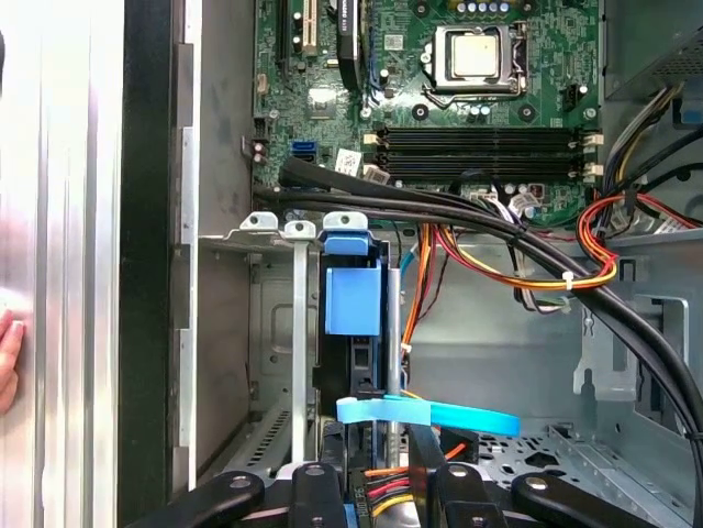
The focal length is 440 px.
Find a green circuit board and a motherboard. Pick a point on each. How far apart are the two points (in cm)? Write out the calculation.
Green circuit board: at (305, 105), depth ≈ 31.3 cm
Motherboard: at (428, 94), depth ≈ 30.9 cm
Difference across the image ≈ 8.8 cm
Depth difference = 31.3 - 30.9 = 0.4 cm
Distance = √(difference across the image² + depth difference²) = √(8.8² + 0.4²) = 8.8 cm
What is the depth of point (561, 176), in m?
0.30
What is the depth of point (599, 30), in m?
0.31
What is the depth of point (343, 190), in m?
0.24
